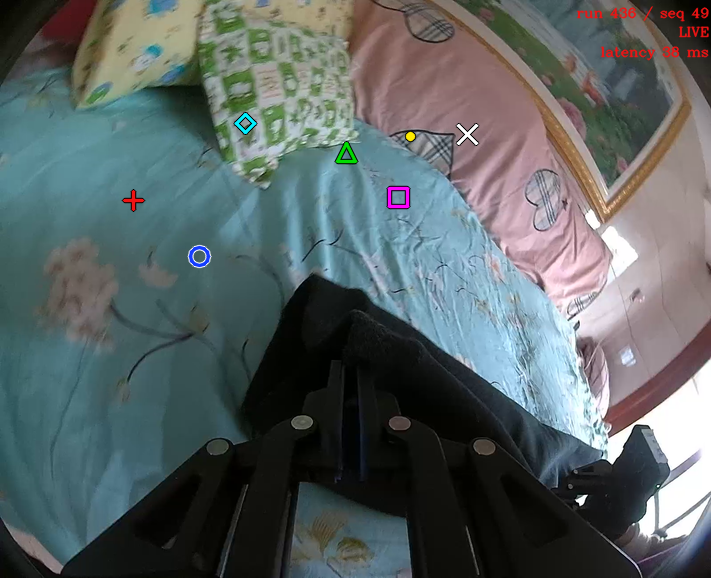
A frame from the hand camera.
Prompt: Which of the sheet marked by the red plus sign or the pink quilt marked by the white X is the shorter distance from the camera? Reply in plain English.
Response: Pretty sure it's the sheet.

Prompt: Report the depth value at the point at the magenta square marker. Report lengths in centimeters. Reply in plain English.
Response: About 47.9 centimeters.

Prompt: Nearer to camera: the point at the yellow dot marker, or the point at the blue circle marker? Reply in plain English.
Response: Going with the point at the blue circle marker.

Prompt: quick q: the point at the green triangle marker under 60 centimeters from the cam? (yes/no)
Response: yes

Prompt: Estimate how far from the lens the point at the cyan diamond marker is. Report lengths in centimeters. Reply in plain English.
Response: About 23.5 centimeters from the camera.

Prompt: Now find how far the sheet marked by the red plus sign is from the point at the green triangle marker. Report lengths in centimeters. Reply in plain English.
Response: 40.2 centimeters

